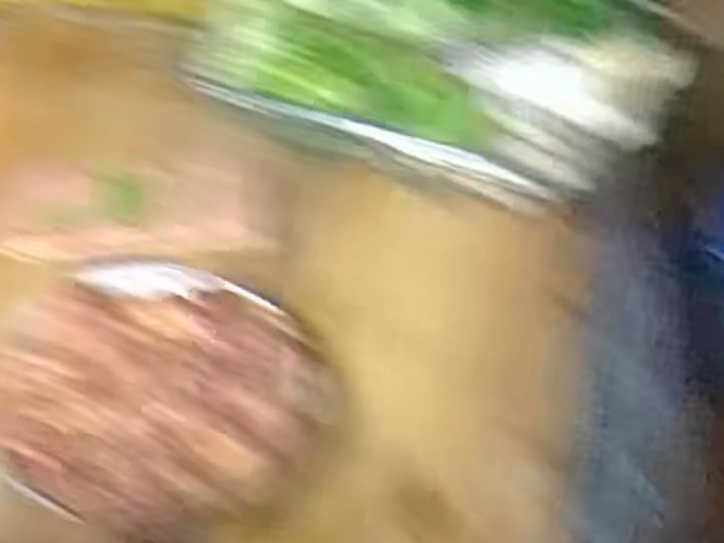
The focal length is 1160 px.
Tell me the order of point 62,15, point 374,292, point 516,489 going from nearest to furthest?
1. point 516,489
2. point 374,292
3. point 62,15

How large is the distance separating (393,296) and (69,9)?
413 mm

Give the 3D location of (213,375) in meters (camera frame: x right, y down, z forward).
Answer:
(-0.076, 0.053, 0.590)

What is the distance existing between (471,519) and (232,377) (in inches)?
5.56

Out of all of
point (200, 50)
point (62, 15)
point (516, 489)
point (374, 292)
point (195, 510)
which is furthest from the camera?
point (62, 15)

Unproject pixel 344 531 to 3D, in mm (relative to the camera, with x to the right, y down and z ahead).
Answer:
(-8, 131, 580)

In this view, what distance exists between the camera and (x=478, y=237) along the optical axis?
2.388 ft

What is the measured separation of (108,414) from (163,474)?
0.153ft

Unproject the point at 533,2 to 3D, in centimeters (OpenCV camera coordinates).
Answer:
(10.9, -17.5, 82.1)

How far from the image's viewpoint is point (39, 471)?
554mm

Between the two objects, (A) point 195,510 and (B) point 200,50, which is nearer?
(A) point 195,510

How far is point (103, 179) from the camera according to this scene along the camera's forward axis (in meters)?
0.76

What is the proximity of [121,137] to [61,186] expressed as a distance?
0.208 ft

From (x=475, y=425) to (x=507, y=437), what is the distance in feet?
0.06

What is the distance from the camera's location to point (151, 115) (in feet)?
2.66

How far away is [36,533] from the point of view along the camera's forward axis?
555 millimetres

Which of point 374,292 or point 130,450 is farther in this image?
point 374,292

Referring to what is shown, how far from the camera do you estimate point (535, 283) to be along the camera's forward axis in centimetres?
70.8

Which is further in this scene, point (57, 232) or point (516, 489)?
point (57, 232)

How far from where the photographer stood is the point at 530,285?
707 millimetres

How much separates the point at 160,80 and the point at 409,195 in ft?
0.69

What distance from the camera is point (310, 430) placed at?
595 mm

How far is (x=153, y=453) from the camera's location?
554 mm
